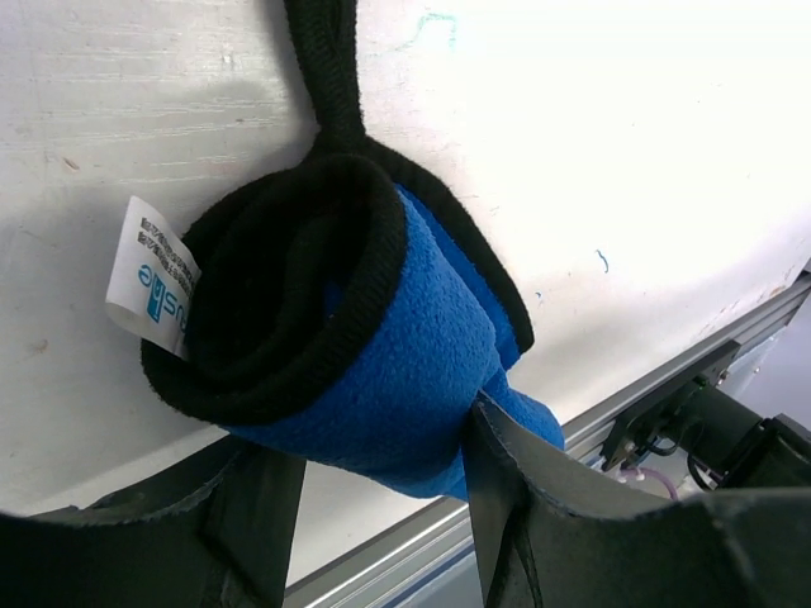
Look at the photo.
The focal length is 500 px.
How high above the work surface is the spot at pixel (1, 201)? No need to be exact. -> 0.00 m
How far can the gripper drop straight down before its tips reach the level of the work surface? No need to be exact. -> 0.02 m
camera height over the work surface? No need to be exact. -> 0.11 m
